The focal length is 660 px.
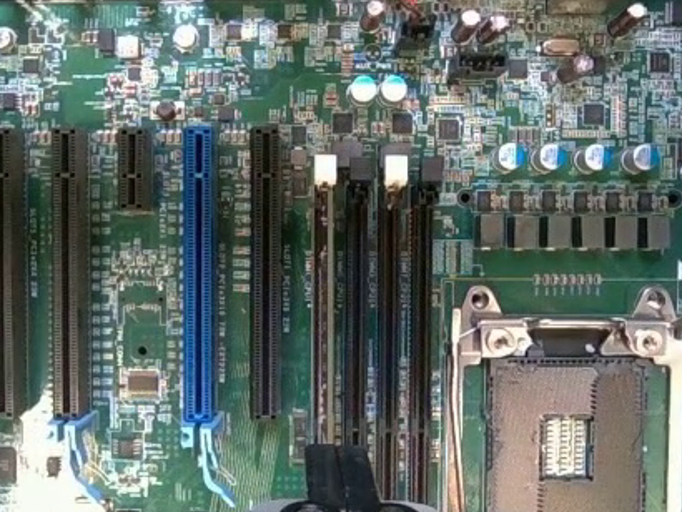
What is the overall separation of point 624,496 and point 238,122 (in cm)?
17.2

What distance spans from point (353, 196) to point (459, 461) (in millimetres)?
88

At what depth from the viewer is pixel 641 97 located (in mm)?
215

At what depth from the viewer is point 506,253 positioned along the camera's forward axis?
0.212m

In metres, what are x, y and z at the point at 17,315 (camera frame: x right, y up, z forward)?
(-0.101, -0.019, 0.197)

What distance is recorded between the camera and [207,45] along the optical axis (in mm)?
206

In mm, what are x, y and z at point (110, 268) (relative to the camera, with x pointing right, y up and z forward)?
(-74, -4, 204)

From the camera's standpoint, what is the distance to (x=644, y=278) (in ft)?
0.707

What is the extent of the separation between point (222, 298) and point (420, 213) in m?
0.068

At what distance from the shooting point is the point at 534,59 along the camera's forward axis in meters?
0.213

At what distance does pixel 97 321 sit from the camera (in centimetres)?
20.4

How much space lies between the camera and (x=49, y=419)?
20.3 cm

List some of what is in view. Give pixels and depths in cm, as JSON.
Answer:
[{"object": "empty silver processor socket", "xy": [571, 424], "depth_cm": 21.3}]

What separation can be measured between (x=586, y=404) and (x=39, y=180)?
0.189 m

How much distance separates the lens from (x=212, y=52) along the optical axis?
20.6 cm
